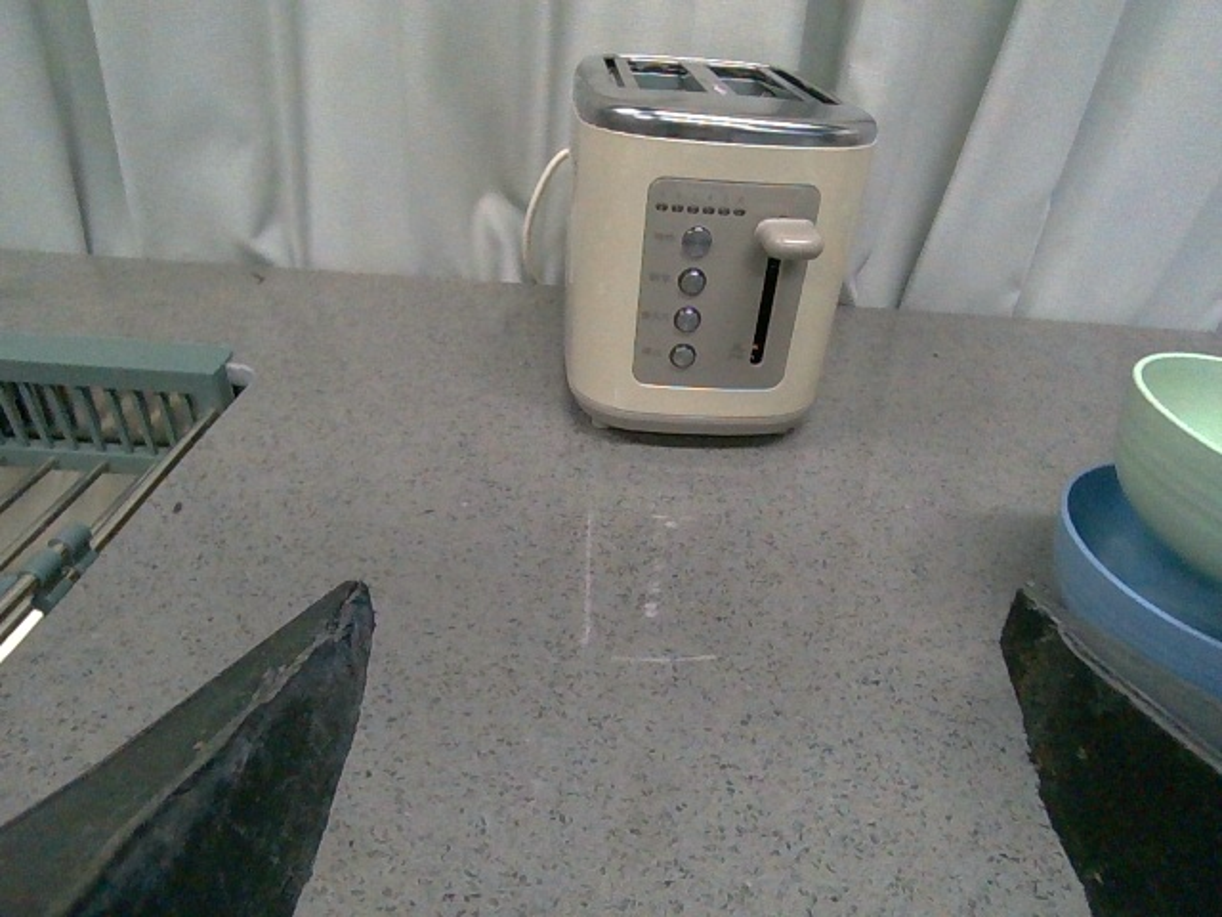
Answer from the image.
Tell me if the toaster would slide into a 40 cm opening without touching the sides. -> yes
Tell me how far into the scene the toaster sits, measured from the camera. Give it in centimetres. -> about 37.3 cm
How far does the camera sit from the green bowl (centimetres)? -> about 27.9 cm
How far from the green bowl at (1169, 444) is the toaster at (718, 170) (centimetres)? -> about 22.6 cm
